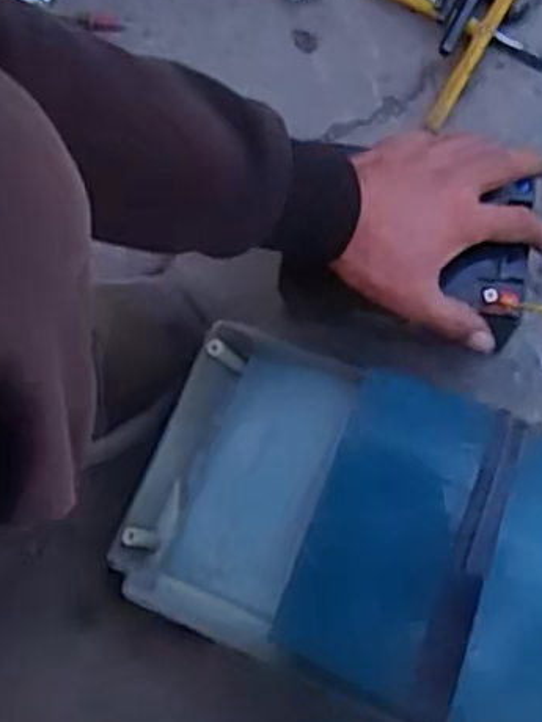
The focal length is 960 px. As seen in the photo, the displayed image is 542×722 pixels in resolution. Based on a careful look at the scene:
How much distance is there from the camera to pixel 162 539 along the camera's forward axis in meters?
0.63

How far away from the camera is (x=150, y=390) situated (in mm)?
653

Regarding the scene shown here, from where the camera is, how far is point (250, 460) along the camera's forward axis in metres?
0.64

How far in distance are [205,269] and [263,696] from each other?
10.81 inches

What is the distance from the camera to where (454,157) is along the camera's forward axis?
55.3 cm

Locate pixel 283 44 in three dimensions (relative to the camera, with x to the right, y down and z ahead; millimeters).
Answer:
(8, -242, 714)

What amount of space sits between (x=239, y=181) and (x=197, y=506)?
0.908 ft

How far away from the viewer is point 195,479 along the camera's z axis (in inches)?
25.69

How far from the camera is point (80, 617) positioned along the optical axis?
2.125 feet

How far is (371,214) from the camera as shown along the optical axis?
51.3cm

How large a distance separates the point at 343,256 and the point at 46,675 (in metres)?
0.33

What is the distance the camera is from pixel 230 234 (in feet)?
1.45

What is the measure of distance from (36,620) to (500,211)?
15.09 inches

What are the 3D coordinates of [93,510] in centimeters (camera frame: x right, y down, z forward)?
(-11.0, 9.2, 63.9)

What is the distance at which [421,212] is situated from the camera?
52.6 centimetres

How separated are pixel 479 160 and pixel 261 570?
0.29 metres

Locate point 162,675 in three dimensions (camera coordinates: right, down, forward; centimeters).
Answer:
(-6.5, 19.3, 64.6)

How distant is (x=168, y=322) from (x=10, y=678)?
23.5 centimetres
